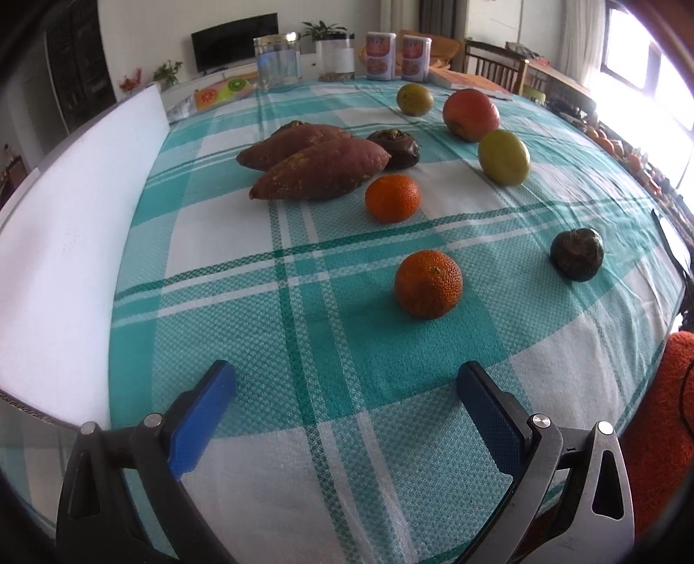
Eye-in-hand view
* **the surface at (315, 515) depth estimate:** 3 in
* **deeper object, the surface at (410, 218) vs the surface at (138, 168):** The surface at (138, 168)
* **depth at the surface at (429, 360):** 4 in
